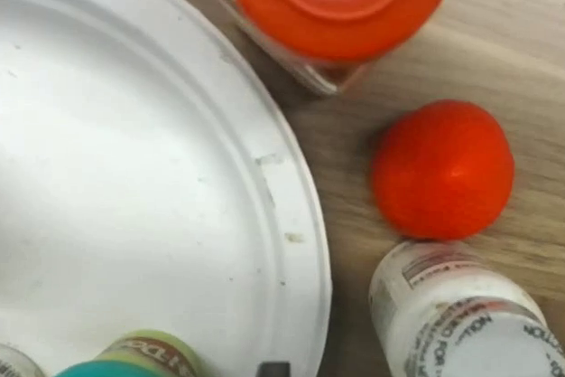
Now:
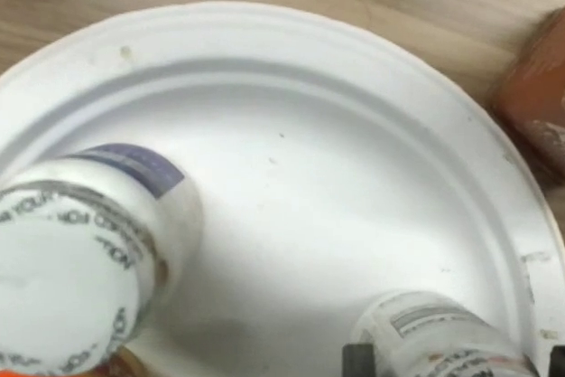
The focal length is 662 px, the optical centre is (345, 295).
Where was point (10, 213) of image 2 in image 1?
out of view
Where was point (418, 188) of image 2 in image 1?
[157, 97]
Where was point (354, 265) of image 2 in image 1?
[111, 179]
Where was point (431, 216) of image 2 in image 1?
[178, 127]
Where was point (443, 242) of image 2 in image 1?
[195, 154]
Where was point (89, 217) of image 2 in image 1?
out of view
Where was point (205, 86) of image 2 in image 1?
out of view
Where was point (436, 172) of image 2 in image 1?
[162, 77]
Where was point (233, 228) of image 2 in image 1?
out of view
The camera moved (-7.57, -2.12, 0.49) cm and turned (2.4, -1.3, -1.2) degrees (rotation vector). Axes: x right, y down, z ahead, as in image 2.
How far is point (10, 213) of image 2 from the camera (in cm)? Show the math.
Same point in image 1: out of view, so can't triangulate
Depth by eye ≈ 13.1 cm
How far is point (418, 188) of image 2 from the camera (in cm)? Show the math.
Same point in image 1: (157, 97)
Lens distortion: small
With the camera's turn undone = (157, 97) rotated by (-2.4, 1.3, 1.2) degrees = (179, 124)
Parallax in x = 179 − 418 = -239 px
Pixels from centre = 179 − 345 = -166 px
Depth = (focal length × move right − pixels from centre × move ahead) ÷ parallax = (662 × (-7.57) − (-166) × 0.49) ÷ (-239) = (-5011.34 − (-81.34)) ÷ (-239) = -4930 ÷ (-239) = 20.6 cm
